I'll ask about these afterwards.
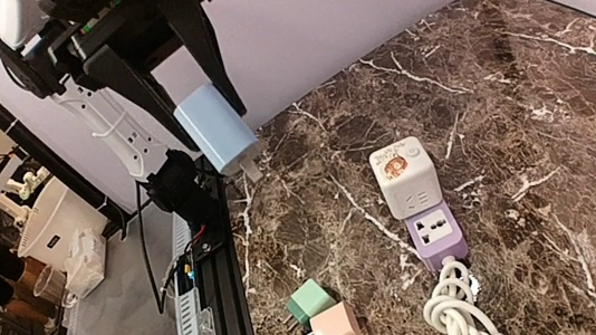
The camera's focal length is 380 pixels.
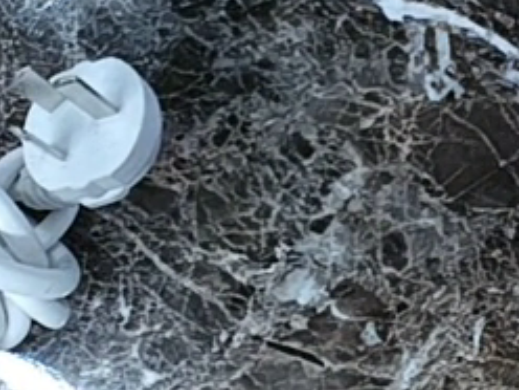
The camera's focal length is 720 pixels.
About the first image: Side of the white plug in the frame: right.
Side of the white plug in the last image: left.
